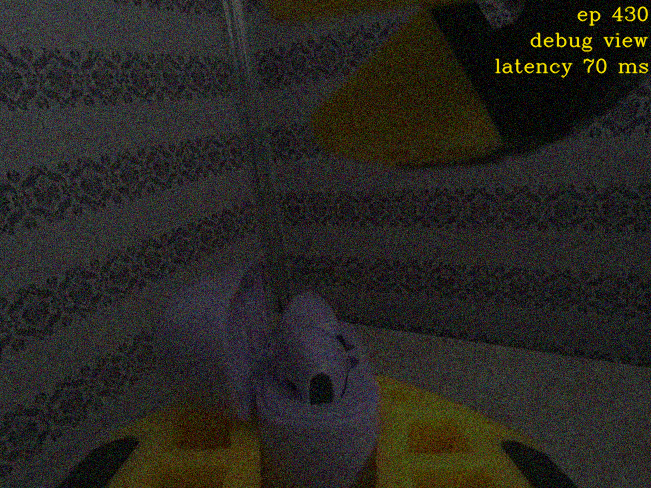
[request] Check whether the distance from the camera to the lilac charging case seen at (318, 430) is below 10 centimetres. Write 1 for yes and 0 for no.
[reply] 1
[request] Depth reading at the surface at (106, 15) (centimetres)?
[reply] 55.3
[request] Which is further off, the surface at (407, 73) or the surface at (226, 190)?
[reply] surface at (226, 190)
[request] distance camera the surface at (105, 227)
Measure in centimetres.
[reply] 56.3
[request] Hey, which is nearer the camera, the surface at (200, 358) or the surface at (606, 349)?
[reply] surface at (200, 358)
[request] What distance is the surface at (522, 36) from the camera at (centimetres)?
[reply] 13.6
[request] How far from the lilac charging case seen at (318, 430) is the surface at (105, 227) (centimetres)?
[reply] 59.4
